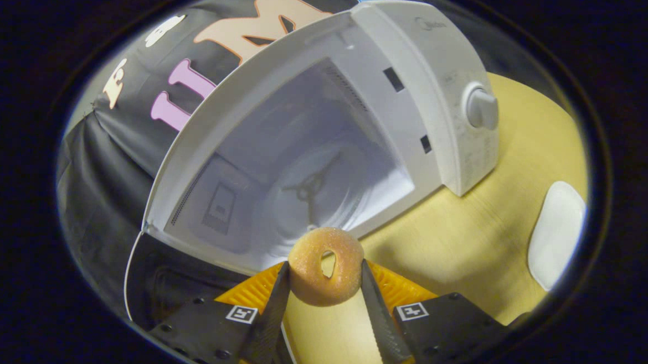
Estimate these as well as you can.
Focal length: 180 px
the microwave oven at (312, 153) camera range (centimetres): 37.0
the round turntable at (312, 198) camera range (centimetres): 27.2
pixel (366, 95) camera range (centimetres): 11.6
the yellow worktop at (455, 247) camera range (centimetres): 14.7
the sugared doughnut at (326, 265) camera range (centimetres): 23.8
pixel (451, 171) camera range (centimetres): 15.5
